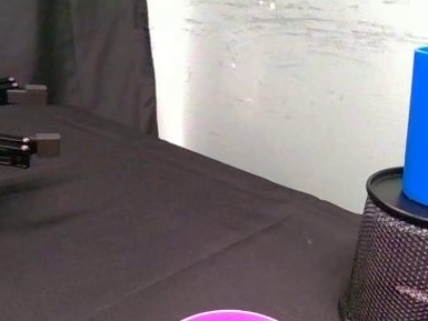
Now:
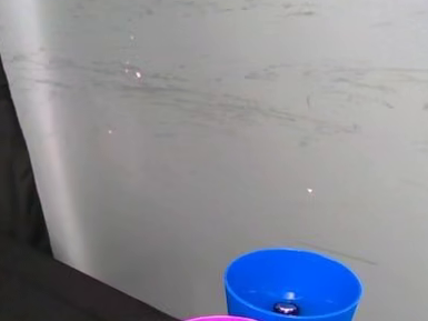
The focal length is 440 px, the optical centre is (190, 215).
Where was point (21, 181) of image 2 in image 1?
[145, 107]
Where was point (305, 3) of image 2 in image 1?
out of view
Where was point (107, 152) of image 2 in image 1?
[227, 85]
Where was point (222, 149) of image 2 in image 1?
[348, 77]
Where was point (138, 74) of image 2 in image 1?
[272, 6]
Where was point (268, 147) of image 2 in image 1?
[397, 73]
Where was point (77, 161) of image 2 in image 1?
[196, 95]
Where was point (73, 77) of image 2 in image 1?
[206, 11]
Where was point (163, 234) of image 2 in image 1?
[272, 167]
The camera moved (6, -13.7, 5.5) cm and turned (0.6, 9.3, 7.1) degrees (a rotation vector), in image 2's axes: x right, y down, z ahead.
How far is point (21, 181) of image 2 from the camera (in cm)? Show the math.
In image 1: (145, 107)
Lens distortion: small
Without the rotation = (145, 107) rotated by (-0.6, -9.3, -7.1) degrees = (58, 119)
Disparity in y = 119 - 181 = -62 px
Pixels from centre = 119 - 215 = -96 px
Depth = (focal length × move down - pixels from centre × move ahead) / disparity = (440 × (-13.7) - (-96) × 5.5) / (-62) = (-6028 - (-528)) / (-62) = -5500 / (-62) = 88.7 cm
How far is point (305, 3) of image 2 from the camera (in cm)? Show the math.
In image 1: out of view, so can't triangulate
Depth by eye ≈ 53.7 cm
